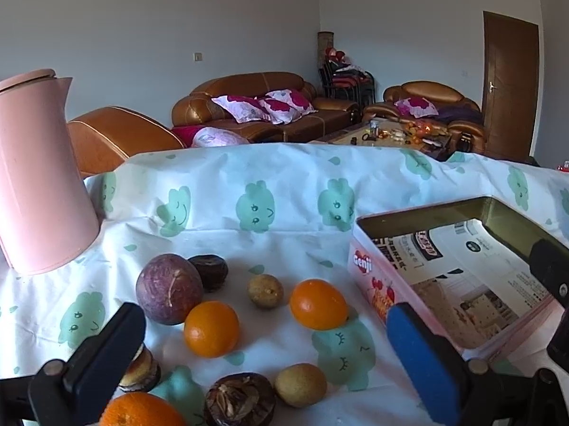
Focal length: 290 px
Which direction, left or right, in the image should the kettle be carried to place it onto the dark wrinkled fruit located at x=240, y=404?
right

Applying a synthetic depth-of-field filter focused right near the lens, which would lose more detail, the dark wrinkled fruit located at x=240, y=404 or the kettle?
the kettle

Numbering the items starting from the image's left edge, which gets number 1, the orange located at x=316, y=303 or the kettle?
the kettle

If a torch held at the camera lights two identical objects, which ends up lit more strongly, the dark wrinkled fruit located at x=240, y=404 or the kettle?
the dark wrinkled fruit

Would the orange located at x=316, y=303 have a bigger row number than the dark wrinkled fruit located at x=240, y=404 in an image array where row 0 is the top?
no

